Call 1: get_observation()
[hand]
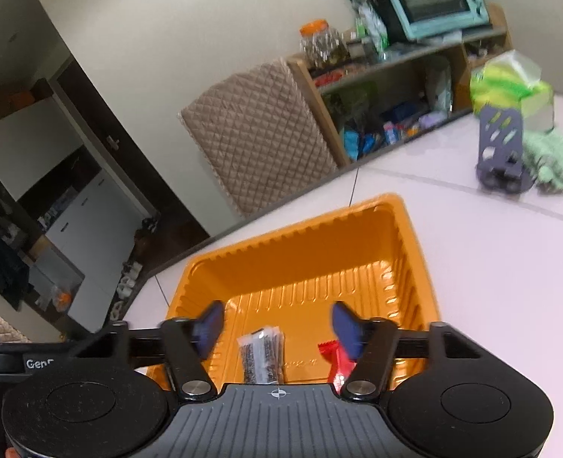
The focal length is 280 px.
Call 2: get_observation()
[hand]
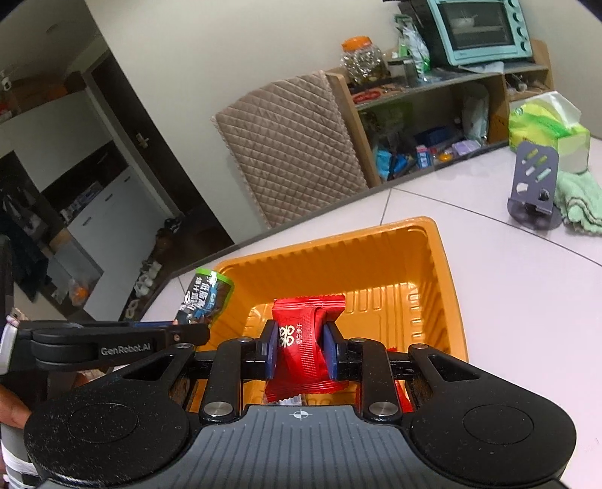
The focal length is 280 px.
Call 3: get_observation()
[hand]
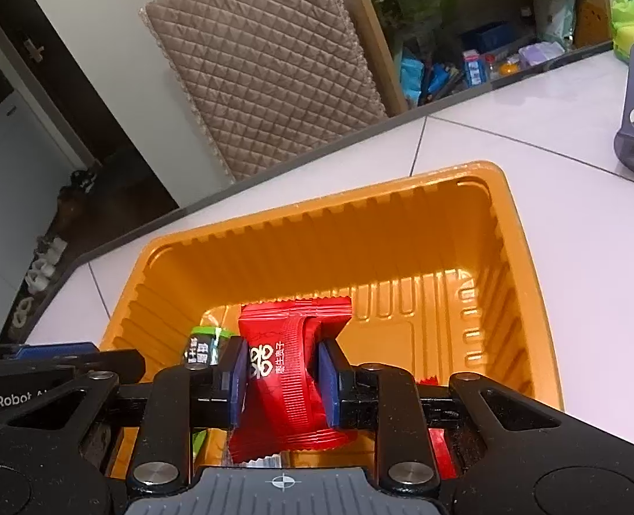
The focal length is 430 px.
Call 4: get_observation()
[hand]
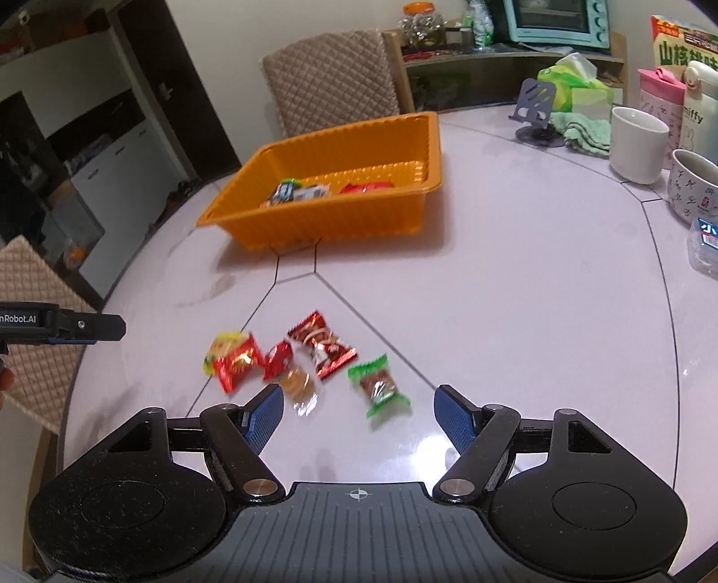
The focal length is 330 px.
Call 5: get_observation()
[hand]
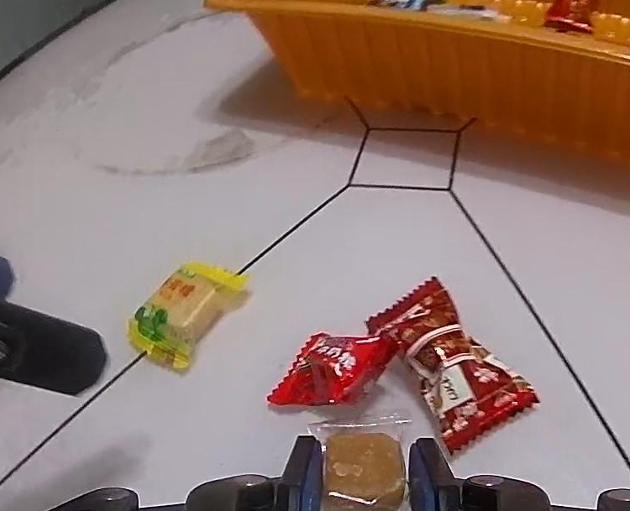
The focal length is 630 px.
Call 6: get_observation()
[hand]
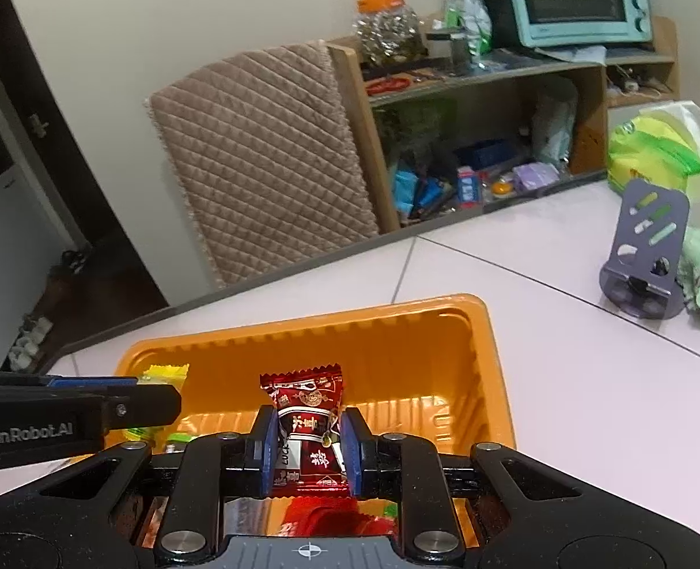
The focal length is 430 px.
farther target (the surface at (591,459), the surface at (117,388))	surface at (591,459)
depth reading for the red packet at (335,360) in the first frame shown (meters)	0.209
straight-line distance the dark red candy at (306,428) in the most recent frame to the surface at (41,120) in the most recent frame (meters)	3.151
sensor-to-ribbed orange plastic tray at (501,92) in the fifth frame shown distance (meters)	0.270
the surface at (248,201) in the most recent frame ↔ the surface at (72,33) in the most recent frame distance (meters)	0.729
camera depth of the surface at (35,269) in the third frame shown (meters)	2.035
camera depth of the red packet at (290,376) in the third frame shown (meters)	0.130
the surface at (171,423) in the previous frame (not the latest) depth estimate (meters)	0.208
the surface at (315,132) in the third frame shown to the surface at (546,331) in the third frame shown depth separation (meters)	0.866
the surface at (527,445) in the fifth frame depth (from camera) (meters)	0.178
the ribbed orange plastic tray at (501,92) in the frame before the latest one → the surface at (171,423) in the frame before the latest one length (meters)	0.198
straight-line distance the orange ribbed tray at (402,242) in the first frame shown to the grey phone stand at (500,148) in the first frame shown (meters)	0.188
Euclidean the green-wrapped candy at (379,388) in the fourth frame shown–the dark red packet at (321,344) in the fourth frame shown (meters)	0.063
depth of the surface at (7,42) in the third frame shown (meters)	2.125
